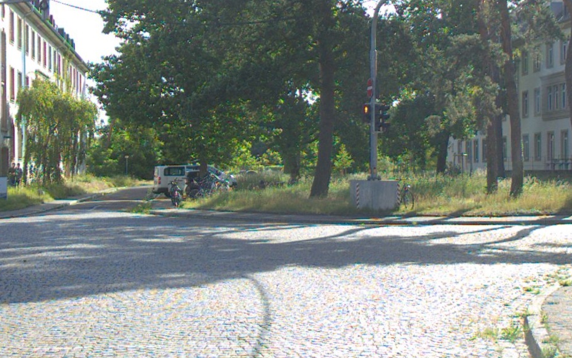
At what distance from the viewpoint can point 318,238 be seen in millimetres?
22334

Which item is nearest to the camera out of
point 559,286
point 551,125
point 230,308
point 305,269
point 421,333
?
point 421,333

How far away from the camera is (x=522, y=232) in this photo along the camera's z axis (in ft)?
79.1

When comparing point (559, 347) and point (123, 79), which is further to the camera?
point (123, 79)

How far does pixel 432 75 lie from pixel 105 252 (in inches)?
924

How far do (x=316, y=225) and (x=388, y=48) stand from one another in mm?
10810

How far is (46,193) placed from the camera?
5150 cm

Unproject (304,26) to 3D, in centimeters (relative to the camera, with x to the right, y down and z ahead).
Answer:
(69, -545, 3743)

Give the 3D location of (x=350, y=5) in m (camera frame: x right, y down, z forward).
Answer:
(2.42, -6.22, 37.88)

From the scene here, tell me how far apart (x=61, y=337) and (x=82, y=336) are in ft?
0.65

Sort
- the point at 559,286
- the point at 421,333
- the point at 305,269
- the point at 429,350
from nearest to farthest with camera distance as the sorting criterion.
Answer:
the point at 429,350
the point at 421,333
the point at 559,286
the point at 305,269

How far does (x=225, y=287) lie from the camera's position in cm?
1296

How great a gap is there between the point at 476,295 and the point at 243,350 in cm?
516

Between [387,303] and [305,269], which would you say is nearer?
[387,303]

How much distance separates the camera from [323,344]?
9.08m

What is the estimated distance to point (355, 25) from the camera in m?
36.2

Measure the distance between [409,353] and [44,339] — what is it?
3.34 metres

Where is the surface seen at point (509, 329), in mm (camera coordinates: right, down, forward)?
(2169, 1387, 9862)

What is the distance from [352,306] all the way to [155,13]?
4251cm

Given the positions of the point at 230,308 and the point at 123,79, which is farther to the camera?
the point at 123,79

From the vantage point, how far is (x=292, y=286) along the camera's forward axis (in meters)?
13.3

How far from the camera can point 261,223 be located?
2842 centimetres

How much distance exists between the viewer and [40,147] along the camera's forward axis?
202 feet
